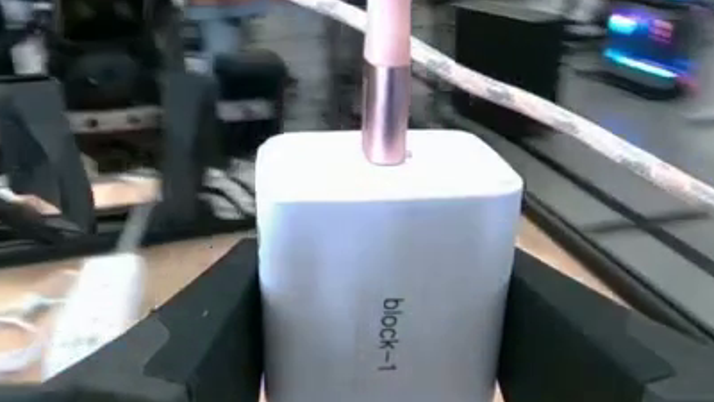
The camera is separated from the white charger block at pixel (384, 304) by 88 millimetres.
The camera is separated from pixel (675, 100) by 3175 millimetres.
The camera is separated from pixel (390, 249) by 84 millimetres.
